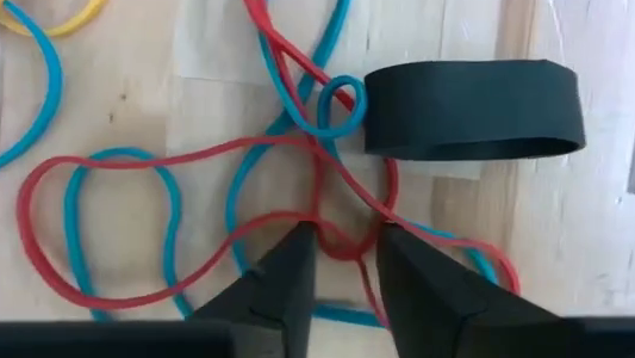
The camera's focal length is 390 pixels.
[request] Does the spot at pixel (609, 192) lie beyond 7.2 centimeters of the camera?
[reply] yep
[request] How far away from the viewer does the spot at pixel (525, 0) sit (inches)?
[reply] 4.1
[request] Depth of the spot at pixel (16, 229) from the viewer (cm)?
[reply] 10.3
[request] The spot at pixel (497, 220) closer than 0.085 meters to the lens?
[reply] nope
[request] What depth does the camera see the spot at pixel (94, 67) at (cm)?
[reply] 10.1
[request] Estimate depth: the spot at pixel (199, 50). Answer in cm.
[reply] 10.2
